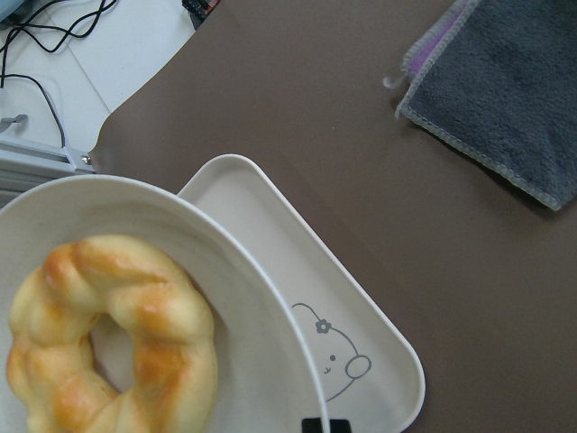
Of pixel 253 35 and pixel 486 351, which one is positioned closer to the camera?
pixel 486 351

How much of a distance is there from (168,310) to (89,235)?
0.203 feet

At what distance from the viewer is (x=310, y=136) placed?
0.299m

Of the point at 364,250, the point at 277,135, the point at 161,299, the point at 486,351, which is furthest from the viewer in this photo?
the point at 277,135

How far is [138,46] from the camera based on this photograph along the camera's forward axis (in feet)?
1.671

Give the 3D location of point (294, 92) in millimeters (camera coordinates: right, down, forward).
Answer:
(3, -90, 306)

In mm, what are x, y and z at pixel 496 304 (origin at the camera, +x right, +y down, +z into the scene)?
(121, 52, 245)

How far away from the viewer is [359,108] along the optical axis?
0.286m

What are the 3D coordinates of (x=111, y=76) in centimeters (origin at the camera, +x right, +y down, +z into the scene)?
(-22.4, -17.5, 52.4)

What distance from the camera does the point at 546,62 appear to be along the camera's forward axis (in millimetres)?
238

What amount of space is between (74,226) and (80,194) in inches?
0.86

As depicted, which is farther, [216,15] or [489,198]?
[216,15]

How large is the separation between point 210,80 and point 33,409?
25.2 centimetres

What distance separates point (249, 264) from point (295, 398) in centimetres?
5.5

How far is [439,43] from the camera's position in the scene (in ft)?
0.842

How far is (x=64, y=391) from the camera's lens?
0.181 m

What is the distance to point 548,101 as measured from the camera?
23.7 cm

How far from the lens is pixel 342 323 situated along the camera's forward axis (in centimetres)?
27.7

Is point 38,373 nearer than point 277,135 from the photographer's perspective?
Yes

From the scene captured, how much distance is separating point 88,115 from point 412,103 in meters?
0.434

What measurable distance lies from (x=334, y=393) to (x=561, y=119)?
0.215 metres

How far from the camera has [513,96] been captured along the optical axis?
0.243 meters

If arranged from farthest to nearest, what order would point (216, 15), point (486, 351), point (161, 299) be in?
point (216, 15) → point (486, 351) → point (161, 299)
